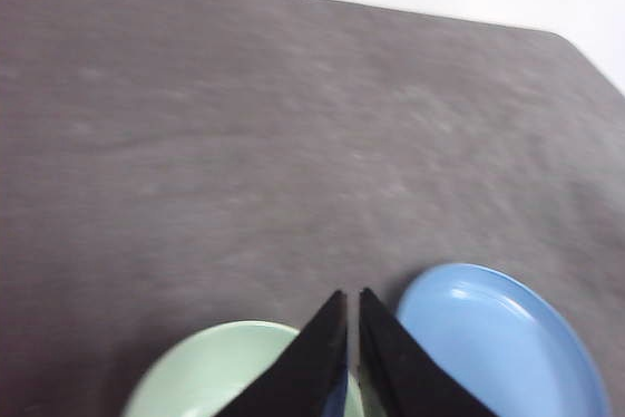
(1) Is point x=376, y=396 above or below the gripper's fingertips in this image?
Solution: Point x=376, y=396 appears below the gripper's fingertips in the image.
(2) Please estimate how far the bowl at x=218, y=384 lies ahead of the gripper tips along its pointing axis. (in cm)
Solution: Close to 15.1 centimetres.
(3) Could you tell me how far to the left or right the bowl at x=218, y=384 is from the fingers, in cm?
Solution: Something like 8.6 centimetres left.
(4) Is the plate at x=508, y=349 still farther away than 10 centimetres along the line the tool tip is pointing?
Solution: yes
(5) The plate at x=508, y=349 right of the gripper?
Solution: yes
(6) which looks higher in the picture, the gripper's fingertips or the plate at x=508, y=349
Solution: In the picture, the gripper's fingertips appear higher than the plate at x=508, y=349.
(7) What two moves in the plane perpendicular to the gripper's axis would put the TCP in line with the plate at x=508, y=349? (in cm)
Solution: Move 13.7 centimetres right and 22.7 centimetres down.
